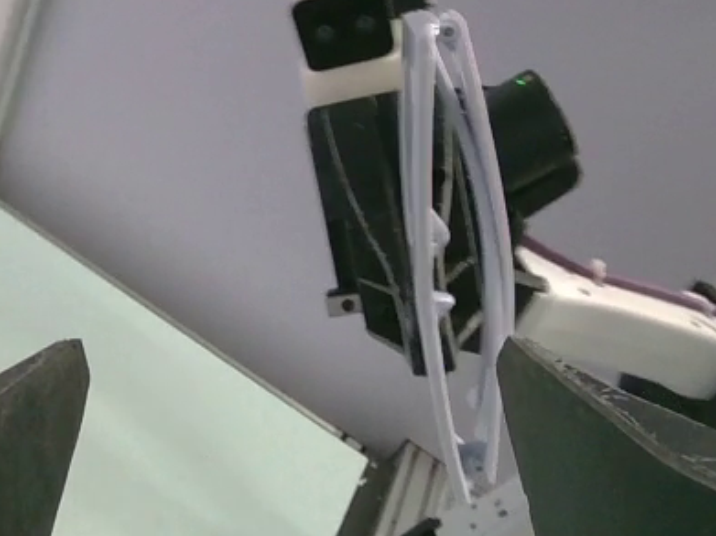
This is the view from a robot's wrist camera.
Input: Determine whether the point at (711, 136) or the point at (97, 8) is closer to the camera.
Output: Going with the point at (711, 136).
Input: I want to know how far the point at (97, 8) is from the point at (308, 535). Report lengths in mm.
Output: 699 mm or so.
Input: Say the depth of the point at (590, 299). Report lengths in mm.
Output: Approximately 459 mm.
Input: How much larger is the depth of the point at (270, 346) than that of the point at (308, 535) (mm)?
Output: The point at (270, 346) is farther by 220 mm.
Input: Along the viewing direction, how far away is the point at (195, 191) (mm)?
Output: Its depth is about 949 mm.
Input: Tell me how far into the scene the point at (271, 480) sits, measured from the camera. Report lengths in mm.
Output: Close to 813 mm.
